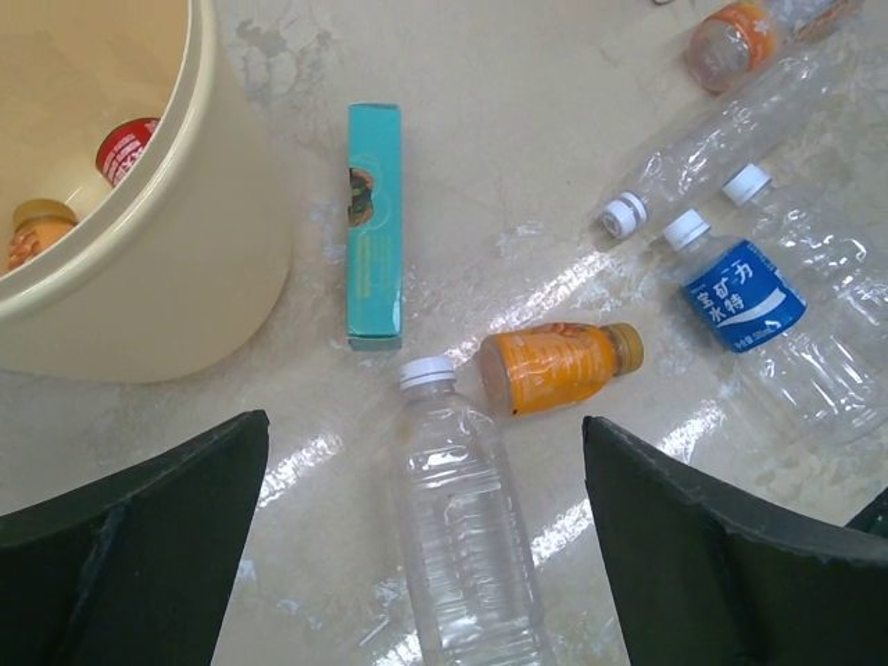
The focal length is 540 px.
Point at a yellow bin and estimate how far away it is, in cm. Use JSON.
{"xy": [168, 274], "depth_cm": 24.7}
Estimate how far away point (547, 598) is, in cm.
40.2
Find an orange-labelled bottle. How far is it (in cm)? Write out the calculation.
Location: (547, 366)
Edge pixels: (483, 379), (643, 347)
Size in the image = √((643 - 483)² + (379 - 347)²) = 163 px
Physical size ≈ 12.4 cm
Depth = focal length × physical size / size in the image = 540 × 12.4 / 163 = 41.1 cm
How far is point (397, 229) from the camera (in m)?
0.402
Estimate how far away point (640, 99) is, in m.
0.496
